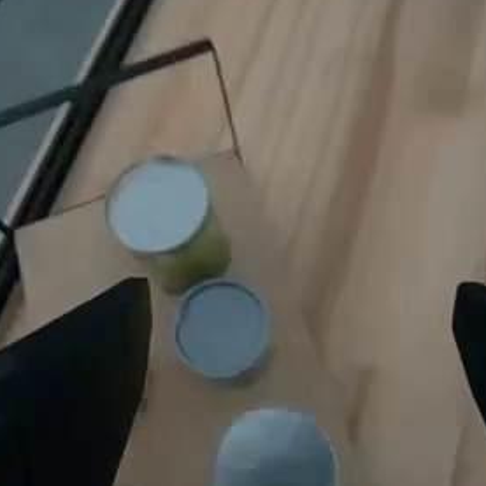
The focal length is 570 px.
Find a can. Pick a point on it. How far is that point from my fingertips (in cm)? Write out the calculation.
Where the fingertips would meet: pixel (316, 313), depth ≈ 11.0 cm
Can: pixel (164, 225), depth ≈ 34.0 cm
Forward = object depth − fingertip depth = 34.0 − 11.0 = 23.0 cm
Right of the fingertips ≈ -7.0 cm
Down from the fingertips ≈ -1.2 cm
Distance = √(forward² + right² + down²) = √(23.0² + (-7.0)² + (-1.2)²) = 24.1 cm
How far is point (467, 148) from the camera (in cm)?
51.4
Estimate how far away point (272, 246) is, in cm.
44.6
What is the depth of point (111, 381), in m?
0.084
